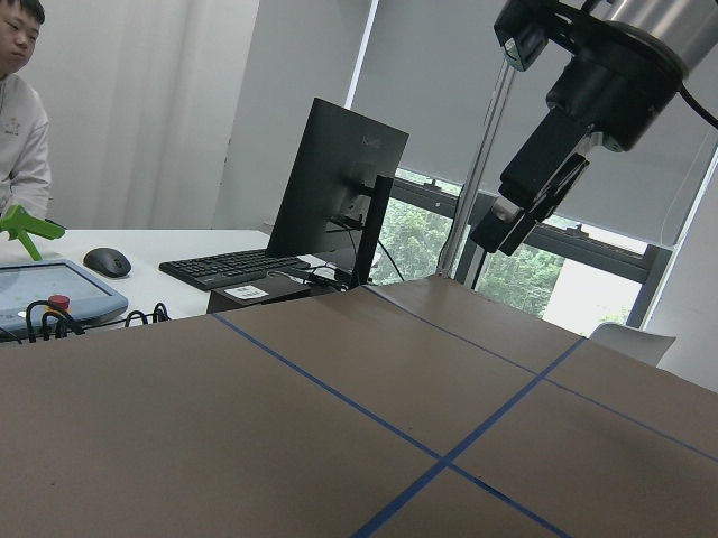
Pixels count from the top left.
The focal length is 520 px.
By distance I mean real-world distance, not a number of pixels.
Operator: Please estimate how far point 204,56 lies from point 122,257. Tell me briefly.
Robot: Point 204,56 and point 122,257 sit about 1530 millimetres from each other.
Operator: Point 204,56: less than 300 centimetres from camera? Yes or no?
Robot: Yes.
